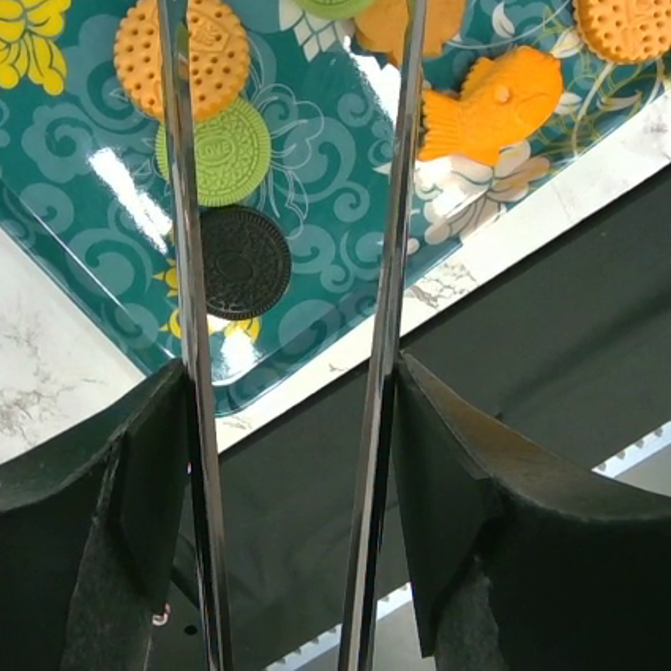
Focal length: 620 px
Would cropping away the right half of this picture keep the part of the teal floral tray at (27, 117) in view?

yes

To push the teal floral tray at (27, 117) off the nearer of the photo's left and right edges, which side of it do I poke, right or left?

right

